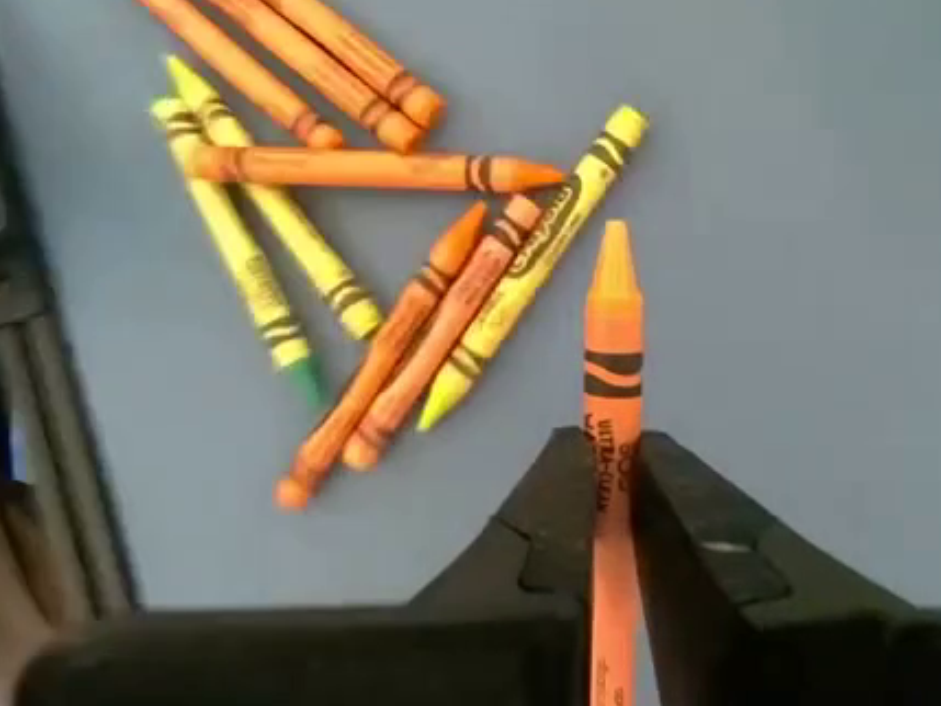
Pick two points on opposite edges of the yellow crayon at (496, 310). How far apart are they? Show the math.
Real size ≈ 9.2 cm
Opposite edges: (418, 425), (634, 111)
Size in the image = √((634 − 418)² + (425 − 111)²) = 381 px
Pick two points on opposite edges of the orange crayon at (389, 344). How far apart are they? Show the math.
Real size ≈ 9.4 cm
Opposite edges: (283, 508), (482, 203)
Size in the image = √((482 − 283)² + (508 − 203)²) = 364 px
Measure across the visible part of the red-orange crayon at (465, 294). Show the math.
Real size ≈ 8.0 cm
Opposite edges: (351, 465), (530, 199)
Size in the image = √((530 − 351)² + (465 − 199)²) = 321 px
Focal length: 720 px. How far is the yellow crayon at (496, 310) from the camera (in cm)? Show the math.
Distance from the camera = focal length × real size / size in the image = 720 × 9.2 / 381 = 17.4 cm
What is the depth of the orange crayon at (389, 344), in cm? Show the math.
Distance from the camera = focal length × real size / size in the image = 720 × 9.4 / 364 = 18.6 cm
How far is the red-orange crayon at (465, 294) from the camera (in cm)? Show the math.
Distance from the camera = focal length × real size / size in the image = 720 × 8.0 / 321 = 17.9 cm
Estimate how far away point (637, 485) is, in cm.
9.5
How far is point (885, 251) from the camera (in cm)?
16.3
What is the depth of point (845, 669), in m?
0.044
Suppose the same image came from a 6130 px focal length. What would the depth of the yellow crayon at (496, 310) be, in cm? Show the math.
Distance from the camera = focal length × real size / size in the image = 6130 × 9.2 / 381 = 148.0 cm
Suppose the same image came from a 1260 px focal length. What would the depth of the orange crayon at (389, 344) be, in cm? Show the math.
Distance from the camera = focal length × real size / size in the image = 1260 × 9.4 / 364 = 32.5 cm
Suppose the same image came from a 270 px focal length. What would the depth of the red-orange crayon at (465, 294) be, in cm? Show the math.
Distance from the camera = focal length × real size / size in the image = 270 × 8.0 / 321 = 6.7 cm
